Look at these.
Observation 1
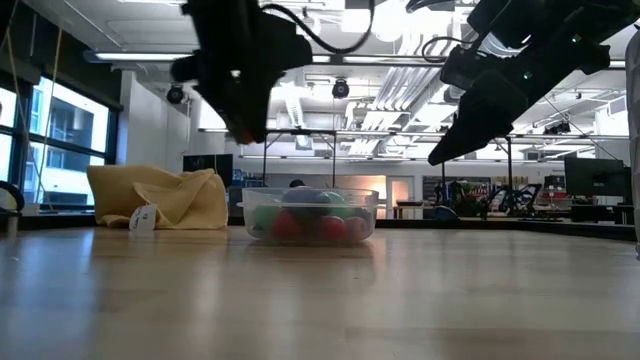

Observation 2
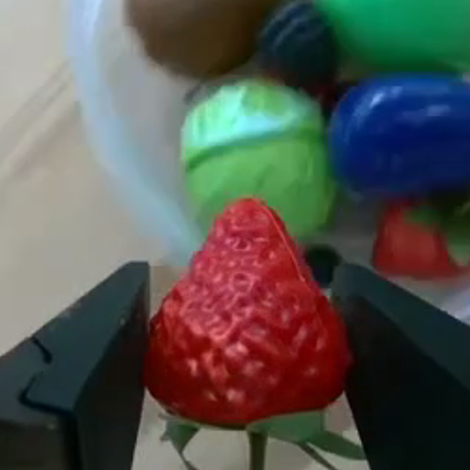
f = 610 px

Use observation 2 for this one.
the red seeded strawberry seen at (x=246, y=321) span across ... 30 mm
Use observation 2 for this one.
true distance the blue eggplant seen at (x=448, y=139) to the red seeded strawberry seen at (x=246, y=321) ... 109 mm
